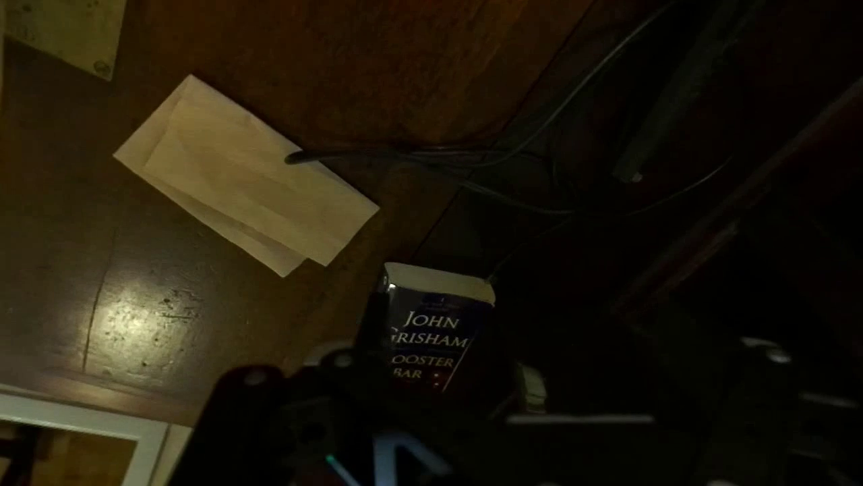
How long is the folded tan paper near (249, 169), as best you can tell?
18.2 centimeters
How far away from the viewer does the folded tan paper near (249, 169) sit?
39.6 centimeters
